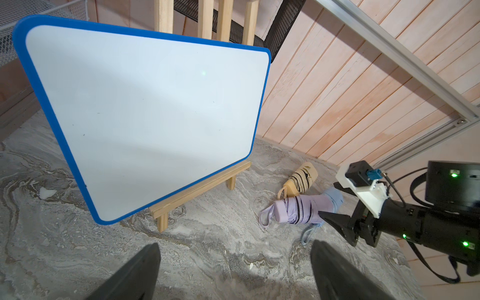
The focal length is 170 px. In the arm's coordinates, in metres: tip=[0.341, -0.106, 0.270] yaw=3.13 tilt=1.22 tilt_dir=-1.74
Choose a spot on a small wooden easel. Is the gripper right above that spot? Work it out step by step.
Small wooden easel: pixel (159, 209)
Where the gripper would land: (170, 289)
Gap right in the image ≈ -0.048 m
Gap up in the image ≈ 0.079 m
Image right, in the arm's axes = (cos(yaw), sin(yaw)) = (cos(3.13), sin(3.13)) = (-1.000, 0.012)
Image up, in the arm's axes = (-sin(yaw), cos(yaw)) = (-0.012, -1.000)
Move = gap right * image right + gap up * image up = -0.048 * (-1.000, 0.012) + 0.079 * (-0.012, -1.000) = (0.047, -0.080) m
New position = tip + move = (0.341, -0.106) + (0.047, -0.080) = (0.388, -0.186) m
Distance to move = sqrt(0.047^2 + (-0.080)^2) = 0.093 m
Lined up (within 0.02 m)? 0.093 >= 0.02, so no
